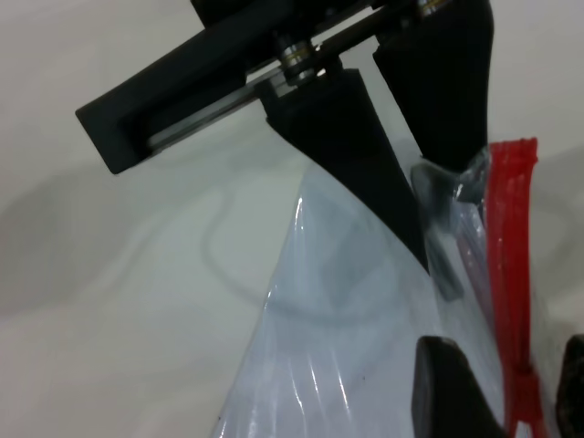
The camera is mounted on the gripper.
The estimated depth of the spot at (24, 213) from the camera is 0.443 metres.
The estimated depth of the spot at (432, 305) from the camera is 0.264 metres.
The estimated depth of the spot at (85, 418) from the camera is 0.340 metres.
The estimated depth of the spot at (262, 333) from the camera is 0.305 metres.
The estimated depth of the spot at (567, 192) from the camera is 0.270 metres.
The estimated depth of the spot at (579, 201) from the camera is 0.266 metres.
